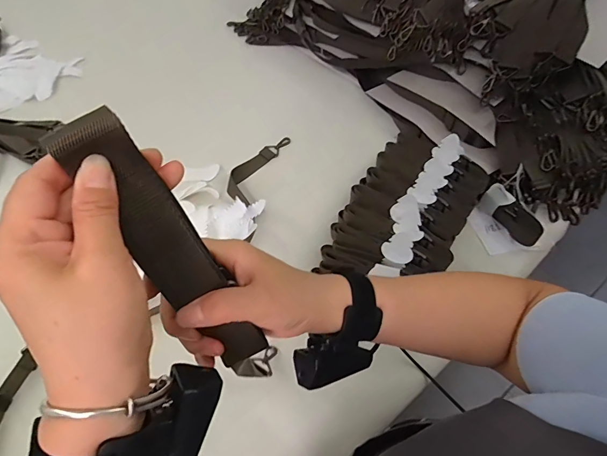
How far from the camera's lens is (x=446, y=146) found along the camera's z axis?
73.5 centimetres

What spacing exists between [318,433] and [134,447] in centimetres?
40.3

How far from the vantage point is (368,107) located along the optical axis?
95.3 centimetres

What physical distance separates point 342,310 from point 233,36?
1137mm

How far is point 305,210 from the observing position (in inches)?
30.17

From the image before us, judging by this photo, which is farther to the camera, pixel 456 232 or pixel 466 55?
pixel 466 55

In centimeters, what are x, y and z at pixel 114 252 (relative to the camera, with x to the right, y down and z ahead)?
(-9.1, 1.2, 18.5)

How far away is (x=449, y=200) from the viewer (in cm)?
68.7

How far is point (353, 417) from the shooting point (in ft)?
1.860

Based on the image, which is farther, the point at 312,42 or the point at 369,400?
the point at 312,42

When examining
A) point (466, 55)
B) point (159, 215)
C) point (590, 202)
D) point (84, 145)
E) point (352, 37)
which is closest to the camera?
point (84, 145)

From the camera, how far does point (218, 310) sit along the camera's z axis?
249mm

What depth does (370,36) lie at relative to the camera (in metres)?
0.955

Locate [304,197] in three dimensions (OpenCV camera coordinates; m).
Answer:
(0.002, -0.061, 0.783)

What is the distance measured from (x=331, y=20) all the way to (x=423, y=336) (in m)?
0.934

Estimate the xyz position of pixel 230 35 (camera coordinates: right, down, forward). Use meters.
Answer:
(-0.228, -0.600, 1.204)

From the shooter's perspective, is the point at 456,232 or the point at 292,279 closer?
the point at 292,279

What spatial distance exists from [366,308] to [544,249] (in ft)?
1.764

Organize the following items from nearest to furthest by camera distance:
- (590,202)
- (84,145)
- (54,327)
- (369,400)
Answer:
1. (54,327)
2. (84,145)
3. (369,400)
4. (590,202)

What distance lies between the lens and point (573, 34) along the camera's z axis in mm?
689

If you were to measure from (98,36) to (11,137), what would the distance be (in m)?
0.588

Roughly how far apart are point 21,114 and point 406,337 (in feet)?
3.884

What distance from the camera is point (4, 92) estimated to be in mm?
1093
